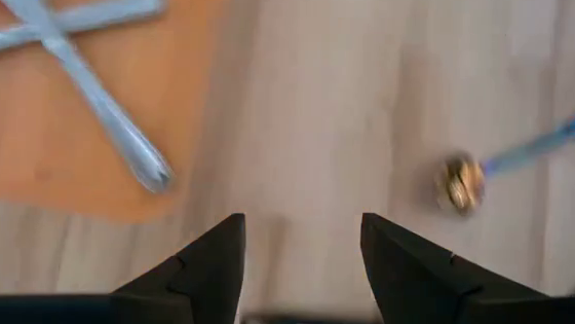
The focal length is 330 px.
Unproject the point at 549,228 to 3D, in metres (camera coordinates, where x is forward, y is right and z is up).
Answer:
(0.272, 0.212, -0.054)

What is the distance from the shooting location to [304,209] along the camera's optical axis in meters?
0.228

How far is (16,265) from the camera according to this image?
185 mm

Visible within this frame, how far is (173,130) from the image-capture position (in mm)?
214

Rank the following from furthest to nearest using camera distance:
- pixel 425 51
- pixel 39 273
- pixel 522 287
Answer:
pixel 425 51
pixel 39 273
pixel 522 287

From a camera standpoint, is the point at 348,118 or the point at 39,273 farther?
the point at 348,118

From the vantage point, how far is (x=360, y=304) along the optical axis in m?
0.229

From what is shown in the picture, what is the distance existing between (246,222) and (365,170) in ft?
0.303

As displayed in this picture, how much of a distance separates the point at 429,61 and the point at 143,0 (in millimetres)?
211

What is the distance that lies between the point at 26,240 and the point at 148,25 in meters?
0.153

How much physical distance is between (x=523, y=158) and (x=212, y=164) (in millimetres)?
246

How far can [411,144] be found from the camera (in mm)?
252

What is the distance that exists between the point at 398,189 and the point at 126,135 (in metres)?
0.190

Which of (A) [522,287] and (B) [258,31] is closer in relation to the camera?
(A) [522,287]

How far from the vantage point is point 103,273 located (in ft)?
0.640

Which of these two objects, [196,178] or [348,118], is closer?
[196,178]

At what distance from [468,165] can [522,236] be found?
8.4cm

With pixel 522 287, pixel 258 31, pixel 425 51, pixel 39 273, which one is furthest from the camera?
pixel 425 51

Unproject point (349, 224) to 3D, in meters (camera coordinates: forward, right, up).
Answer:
(0.234, 0.043, -0.044)

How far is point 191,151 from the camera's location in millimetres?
215

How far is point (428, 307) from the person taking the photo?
0.226 feet

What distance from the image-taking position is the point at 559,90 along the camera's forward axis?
0.290 metres

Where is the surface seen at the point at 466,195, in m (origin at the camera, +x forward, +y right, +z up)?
(0.233, 0.124, -0.024)
